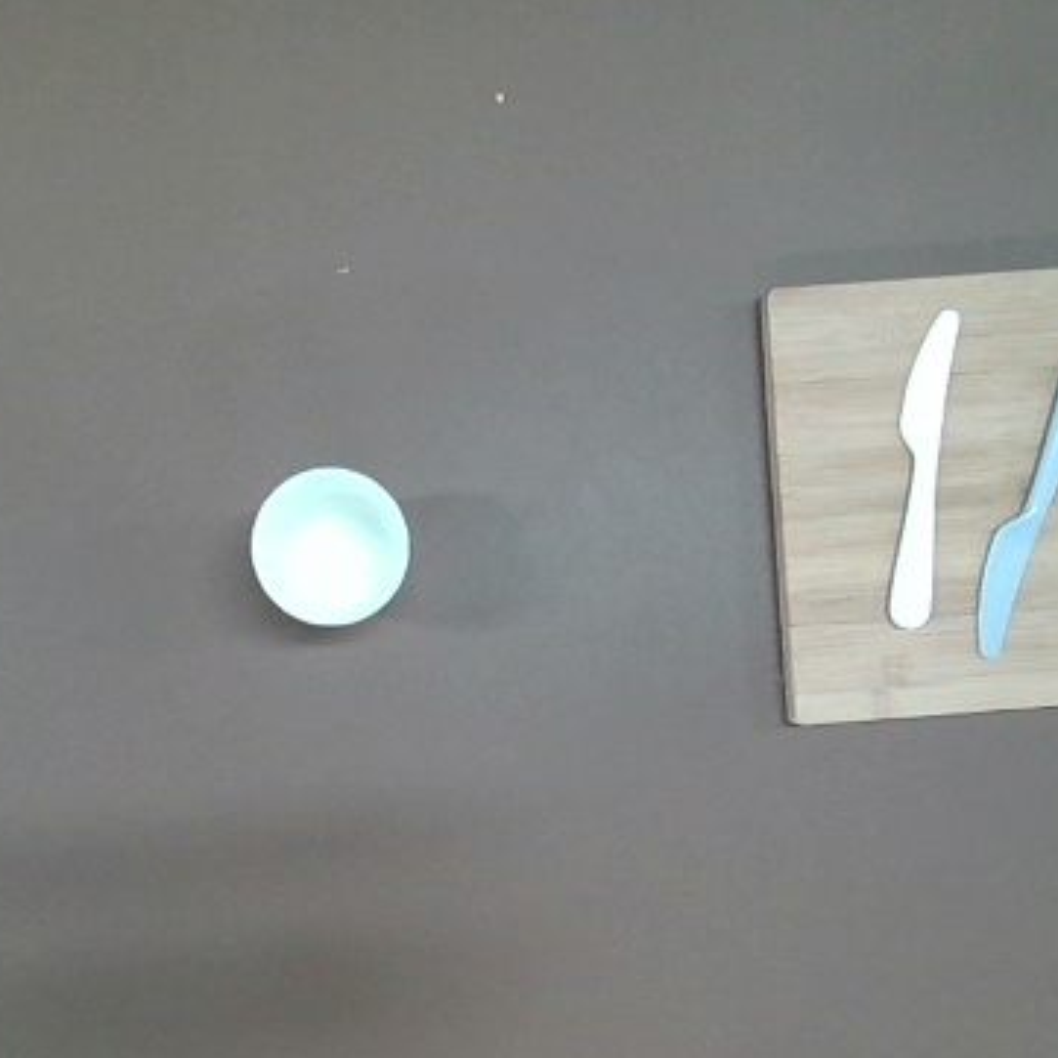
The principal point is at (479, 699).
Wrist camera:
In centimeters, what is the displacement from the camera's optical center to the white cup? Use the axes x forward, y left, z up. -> (56.9, 7.3, 7.6)
